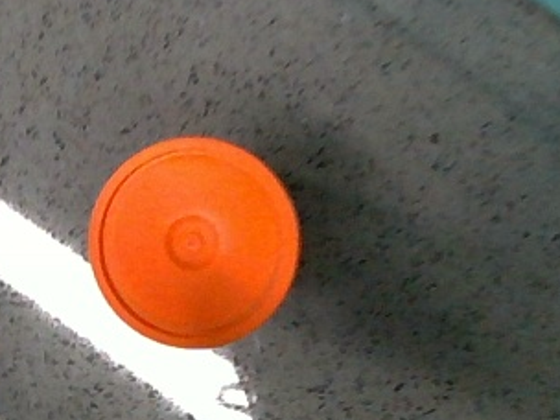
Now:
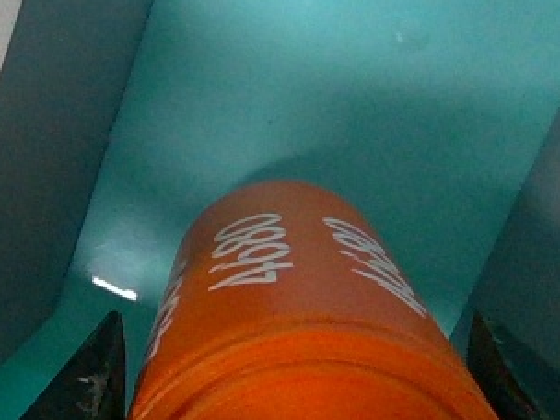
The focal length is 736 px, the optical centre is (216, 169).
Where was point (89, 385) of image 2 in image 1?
on the gripper
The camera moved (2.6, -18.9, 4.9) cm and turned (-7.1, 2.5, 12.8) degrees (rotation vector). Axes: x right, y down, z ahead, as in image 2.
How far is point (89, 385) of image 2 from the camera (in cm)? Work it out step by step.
Same point in image 1: it moves with the camera, so can't triangulate
Depth by eye ≈ 8.2 cm
